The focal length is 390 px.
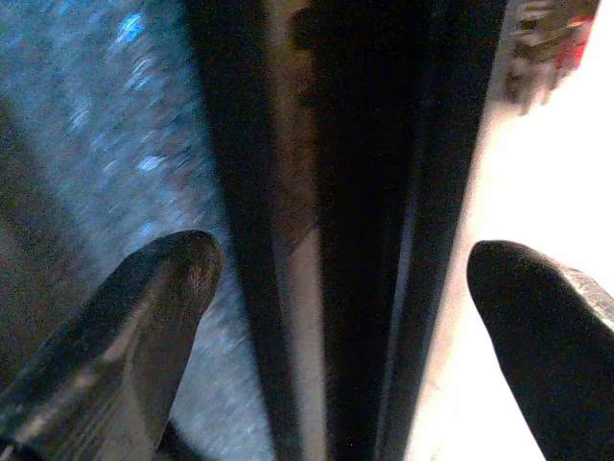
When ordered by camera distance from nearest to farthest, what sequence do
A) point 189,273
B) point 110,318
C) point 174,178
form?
point 110,318
point 189,273
point 174,178

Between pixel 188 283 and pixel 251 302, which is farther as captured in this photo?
pixel 251 302

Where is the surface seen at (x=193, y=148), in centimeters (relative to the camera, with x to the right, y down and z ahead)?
(-3.0, -2.0, 10.2)

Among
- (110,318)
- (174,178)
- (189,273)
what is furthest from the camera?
(174,178)

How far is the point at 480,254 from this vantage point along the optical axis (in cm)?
9.7

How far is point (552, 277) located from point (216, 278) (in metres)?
0.073

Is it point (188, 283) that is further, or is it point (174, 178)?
point (174, 178)

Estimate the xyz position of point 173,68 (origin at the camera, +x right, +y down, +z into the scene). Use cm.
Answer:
(-3.2, -3.7, 9.2)

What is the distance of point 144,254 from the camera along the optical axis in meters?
0.079

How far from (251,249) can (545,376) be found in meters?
0.077

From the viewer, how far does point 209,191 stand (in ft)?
0.355

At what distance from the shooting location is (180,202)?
0.114 m

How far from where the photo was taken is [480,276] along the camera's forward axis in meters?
0.095

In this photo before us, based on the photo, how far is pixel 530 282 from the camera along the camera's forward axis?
3.04 inches

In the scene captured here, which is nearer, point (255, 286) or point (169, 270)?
point (169, 270)

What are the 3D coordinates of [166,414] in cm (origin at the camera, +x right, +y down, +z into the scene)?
(-2.6, 3.5, 7.2)

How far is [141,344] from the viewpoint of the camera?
2.39 inches

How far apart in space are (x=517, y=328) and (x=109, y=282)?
80 mm

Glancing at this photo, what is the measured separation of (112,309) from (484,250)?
3.23 inches

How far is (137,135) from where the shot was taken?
0.347ft

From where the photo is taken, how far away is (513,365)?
0.080m

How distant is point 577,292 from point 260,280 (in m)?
0.082

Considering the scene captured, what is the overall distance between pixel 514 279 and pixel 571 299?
15 mm
